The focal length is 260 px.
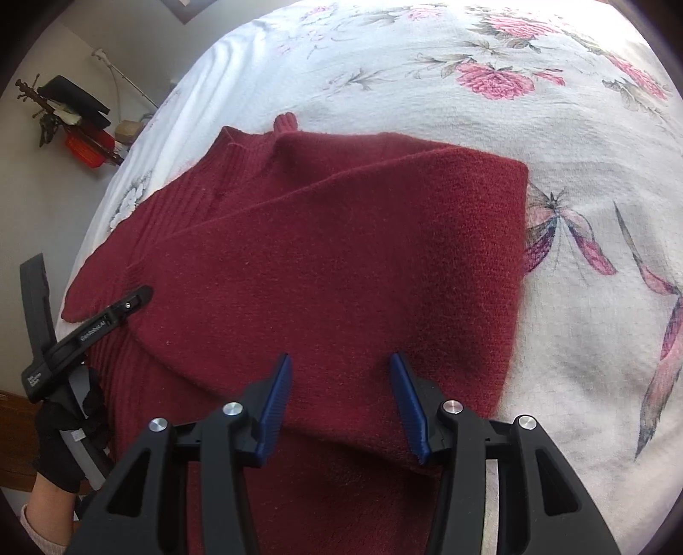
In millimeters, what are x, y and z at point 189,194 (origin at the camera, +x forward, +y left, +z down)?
(253, 179, -113)

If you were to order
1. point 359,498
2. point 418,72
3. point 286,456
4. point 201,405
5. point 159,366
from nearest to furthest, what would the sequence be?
point 359,498, point 286,456, point 201,405, point 159,366, point 418,72

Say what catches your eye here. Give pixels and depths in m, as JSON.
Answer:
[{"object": "white cover", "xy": [533, 127], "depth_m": 0.125}, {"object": "folded sleeve", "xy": [341, 255], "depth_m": 0.143}]

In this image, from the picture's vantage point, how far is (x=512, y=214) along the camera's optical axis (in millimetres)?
106

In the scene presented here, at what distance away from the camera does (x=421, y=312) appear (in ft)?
0.38

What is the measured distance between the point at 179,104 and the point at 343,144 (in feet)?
2.35

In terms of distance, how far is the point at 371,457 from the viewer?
10.6cm

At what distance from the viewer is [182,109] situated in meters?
0.44

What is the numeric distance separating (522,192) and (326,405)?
0.15 meters

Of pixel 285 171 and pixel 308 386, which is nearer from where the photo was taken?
pixel 308 386

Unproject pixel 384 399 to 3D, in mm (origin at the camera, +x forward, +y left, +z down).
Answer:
(112, -19, 50)

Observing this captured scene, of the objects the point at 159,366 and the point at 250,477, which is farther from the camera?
the point at 159,366

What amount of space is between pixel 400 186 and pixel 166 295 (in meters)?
0.21

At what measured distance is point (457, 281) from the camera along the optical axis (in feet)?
0.35

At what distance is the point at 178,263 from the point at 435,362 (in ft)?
0.72

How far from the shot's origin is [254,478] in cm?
11.9

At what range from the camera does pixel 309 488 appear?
0.355 ft

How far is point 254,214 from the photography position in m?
0.18
